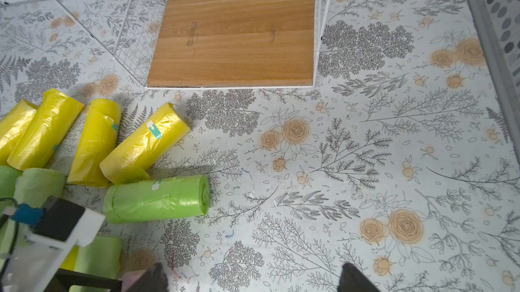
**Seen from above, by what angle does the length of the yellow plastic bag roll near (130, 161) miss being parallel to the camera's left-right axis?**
44 deg.

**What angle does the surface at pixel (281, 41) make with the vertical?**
89 deg.

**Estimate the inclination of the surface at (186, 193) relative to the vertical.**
87 deg.

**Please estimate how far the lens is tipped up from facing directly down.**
20 deg.

